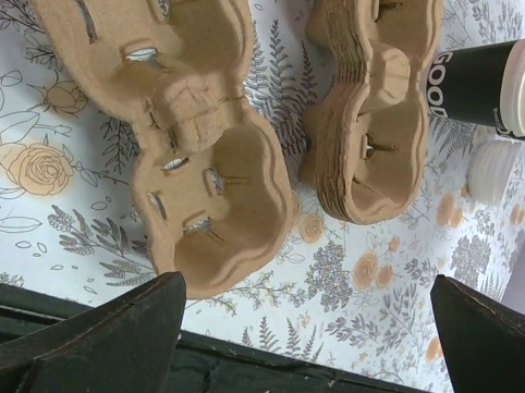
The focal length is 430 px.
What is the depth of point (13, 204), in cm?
21.3
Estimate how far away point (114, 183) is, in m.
0.246
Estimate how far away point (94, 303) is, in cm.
25.4
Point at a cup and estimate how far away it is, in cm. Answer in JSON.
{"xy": [501, 86], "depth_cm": 37.6}
